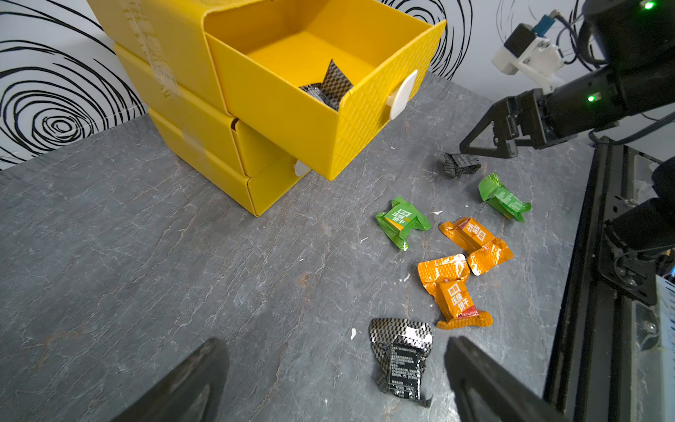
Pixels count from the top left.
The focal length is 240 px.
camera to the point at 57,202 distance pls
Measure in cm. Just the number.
32.3

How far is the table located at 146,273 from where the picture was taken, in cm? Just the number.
28.2

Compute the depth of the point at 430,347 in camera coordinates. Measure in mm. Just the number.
260

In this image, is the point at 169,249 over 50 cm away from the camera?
nope

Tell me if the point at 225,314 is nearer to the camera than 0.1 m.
nope

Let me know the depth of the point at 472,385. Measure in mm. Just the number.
78

